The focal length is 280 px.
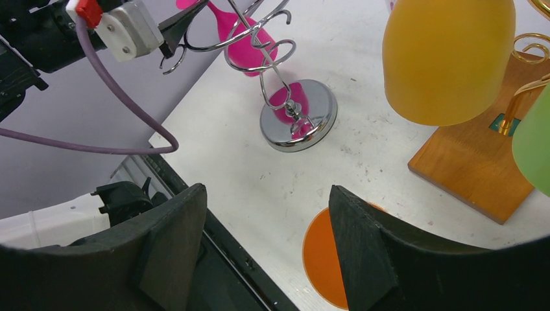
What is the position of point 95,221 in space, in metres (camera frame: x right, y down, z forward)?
(-0.255, 0.096, 0.401)

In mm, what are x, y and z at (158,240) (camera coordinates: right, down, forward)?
(-35, 26, 85)

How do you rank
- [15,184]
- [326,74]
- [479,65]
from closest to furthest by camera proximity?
[479,65], [326,74], [15,184]

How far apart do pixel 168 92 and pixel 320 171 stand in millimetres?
470

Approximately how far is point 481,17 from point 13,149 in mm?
755

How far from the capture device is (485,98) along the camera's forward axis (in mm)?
194

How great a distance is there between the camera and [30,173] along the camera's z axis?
0.59m

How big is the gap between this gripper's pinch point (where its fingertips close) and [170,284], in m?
0.07

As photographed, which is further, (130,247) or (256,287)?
(256,287)

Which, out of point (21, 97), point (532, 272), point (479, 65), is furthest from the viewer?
point (21, 97)

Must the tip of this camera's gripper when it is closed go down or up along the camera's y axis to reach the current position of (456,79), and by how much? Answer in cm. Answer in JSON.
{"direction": "up", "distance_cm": 6.6}

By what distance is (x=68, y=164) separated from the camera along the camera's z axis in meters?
0.64

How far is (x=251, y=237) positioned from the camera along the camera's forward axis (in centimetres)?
45.9

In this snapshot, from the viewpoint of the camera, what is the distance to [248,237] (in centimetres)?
46.2

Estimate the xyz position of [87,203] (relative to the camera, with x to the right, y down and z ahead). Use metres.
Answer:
(-0.275, 0.072, 0.414)

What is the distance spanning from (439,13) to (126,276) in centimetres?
18.8

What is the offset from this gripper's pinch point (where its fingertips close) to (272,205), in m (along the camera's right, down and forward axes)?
(0.003, 0.065, 0.318)

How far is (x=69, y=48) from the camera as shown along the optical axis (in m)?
0.30

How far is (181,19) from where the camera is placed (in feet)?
1.12

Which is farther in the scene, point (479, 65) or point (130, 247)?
point (479, 65)

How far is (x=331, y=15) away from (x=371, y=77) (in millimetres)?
208

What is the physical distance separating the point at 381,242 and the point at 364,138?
0.38 m

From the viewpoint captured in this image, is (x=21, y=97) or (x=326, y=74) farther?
(x=326, y=74)

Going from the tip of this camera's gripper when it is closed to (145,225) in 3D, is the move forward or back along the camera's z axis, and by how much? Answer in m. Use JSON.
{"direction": "back", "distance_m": 0.062}

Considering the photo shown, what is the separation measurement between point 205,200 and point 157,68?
0.62m

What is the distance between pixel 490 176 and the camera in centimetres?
32.2

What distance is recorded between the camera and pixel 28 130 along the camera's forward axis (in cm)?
56.0
